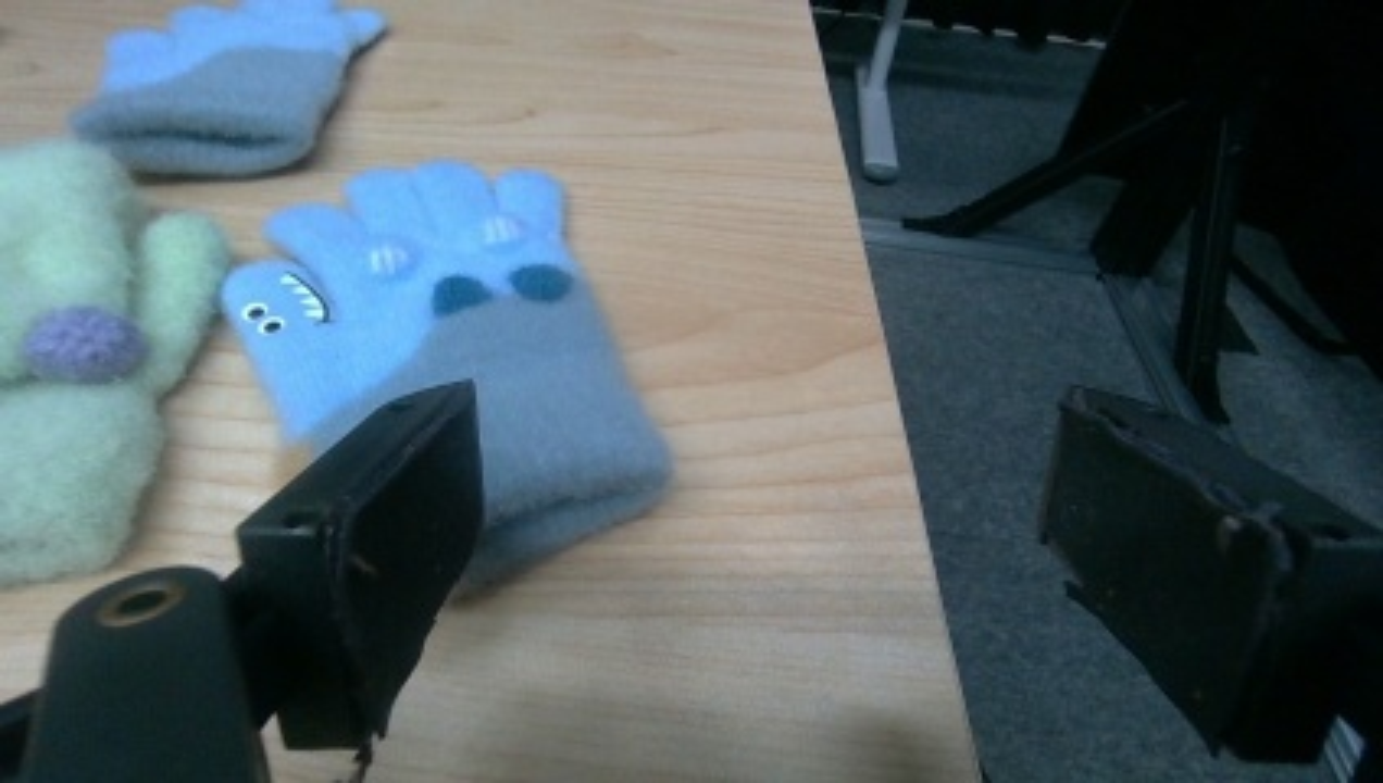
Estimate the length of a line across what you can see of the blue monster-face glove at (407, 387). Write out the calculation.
Physical size ≈ 6.7 cm
Opposite edges: (291, 441), (594, 302)
Apparent size = √((594 - 291)² + (441 - 302)²) = 333 px
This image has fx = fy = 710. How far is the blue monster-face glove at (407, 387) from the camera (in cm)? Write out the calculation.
Depth = focal length · physical size / apparent size = 710 · 6.7 / 333 = 14.3 cm
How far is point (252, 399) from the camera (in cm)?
15.0
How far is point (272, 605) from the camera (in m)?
0.062
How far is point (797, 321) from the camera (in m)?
0.182
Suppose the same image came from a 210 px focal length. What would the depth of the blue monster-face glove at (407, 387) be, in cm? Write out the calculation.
Depth = focal length · physical size / apparent size = 210 · 6.7 / 333 = 4.2 cm
